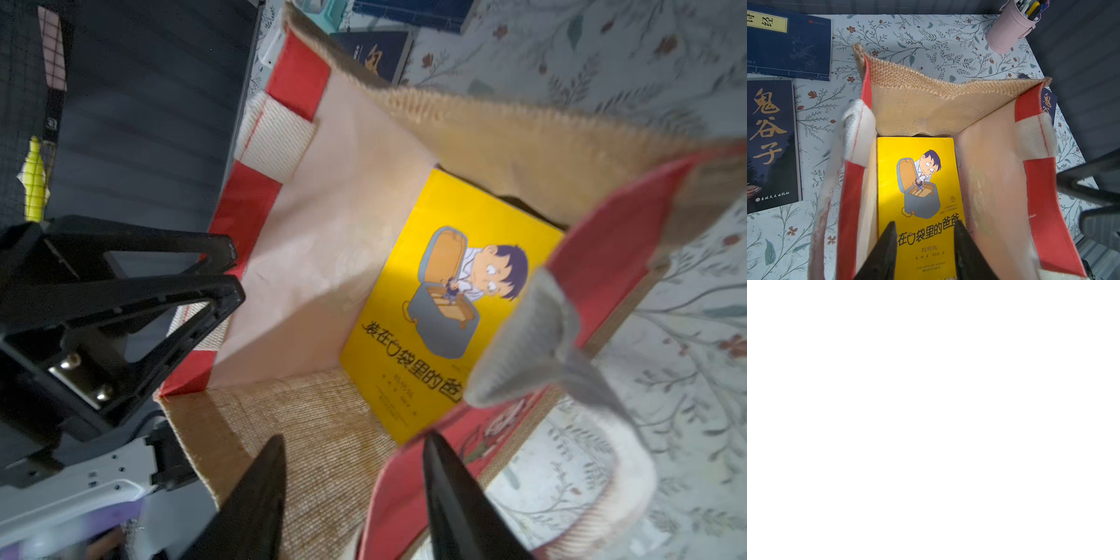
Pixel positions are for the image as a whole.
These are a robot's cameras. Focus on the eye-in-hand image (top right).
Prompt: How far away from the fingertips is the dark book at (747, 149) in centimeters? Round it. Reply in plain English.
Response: The distance separating the dark book at (747, 149) from the fingertips is 33 cm.

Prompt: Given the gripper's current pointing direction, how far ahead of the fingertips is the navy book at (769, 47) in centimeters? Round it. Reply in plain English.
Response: The axial distance from the jaws to the navy book at (769, 47) is 28 cm.

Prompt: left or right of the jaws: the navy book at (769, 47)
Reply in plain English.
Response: The navy book at (769, 47) lies to the gripper's left.

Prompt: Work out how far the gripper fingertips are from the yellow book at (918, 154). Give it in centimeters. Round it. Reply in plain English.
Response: The yellow book at (918, 154) lies roughly 16 cm from the fingertips.

